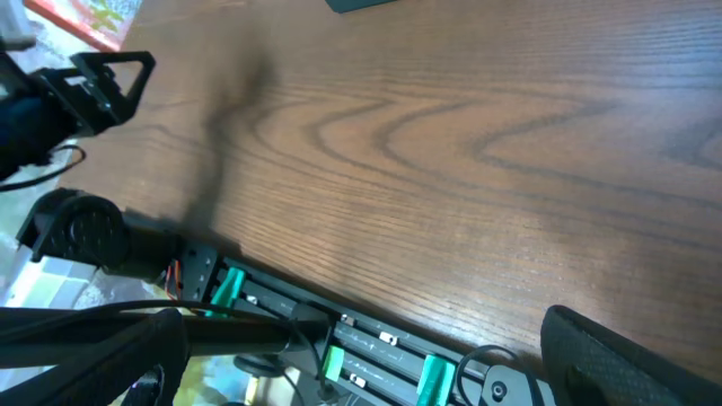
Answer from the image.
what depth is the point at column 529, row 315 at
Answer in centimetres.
26.1 centimetres from the camera.
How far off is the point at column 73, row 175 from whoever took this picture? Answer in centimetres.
Around 77.5 centimetres.
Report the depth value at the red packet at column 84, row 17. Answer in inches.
Roughly 32.8 inches.
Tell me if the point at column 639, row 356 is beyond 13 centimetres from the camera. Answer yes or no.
no
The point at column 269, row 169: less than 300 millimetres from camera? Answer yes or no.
no
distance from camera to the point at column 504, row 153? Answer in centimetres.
Depth: 30.5 centimetres.
